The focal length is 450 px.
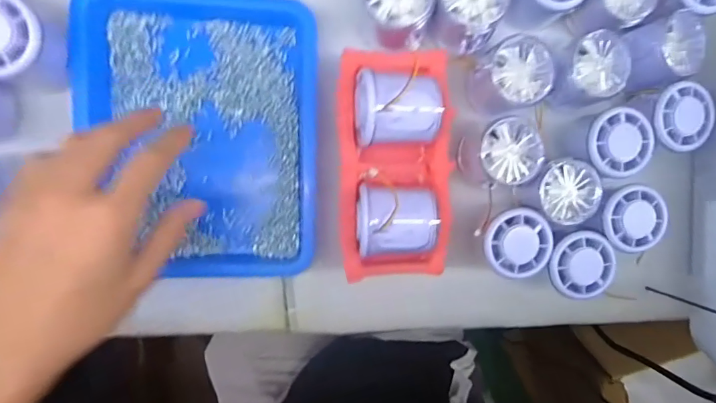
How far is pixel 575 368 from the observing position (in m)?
0.929

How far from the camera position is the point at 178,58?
385 mm

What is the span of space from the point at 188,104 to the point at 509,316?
0.338m

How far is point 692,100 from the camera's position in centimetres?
34.4

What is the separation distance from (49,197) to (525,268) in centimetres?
31.9

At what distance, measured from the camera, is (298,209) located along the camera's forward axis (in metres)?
0.387

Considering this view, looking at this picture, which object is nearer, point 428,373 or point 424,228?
point 424,228

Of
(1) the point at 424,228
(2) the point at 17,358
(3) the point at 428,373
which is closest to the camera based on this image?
(2) the point at 17,358

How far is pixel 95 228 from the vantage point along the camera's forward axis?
0.835ft

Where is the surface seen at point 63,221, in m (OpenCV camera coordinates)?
(-0.151, 0.011, 0.253)

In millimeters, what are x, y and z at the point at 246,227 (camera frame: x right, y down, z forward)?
(-92, 23, 393)

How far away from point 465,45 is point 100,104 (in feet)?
0.968

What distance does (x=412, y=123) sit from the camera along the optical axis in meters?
0.333

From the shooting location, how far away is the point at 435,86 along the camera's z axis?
33.6 cm

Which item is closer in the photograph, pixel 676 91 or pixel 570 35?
pixel 676 91

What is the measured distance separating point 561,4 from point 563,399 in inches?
36.31

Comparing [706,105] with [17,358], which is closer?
[17,358]

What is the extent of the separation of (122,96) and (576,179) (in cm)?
36.9

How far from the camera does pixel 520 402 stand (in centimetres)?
103.6

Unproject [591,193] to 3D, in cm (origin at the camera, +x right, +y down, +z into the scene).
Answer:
(19.6, -0.7, 35.4)

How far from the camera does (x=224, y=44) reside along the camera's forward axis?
1.263 ft

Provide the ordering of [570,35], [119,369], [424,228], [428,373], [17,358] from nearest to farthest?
[17,358], [424,228], [570,35], [428,373], [119,369]

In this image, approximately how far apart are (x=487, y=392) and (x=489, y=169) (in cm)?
93.4
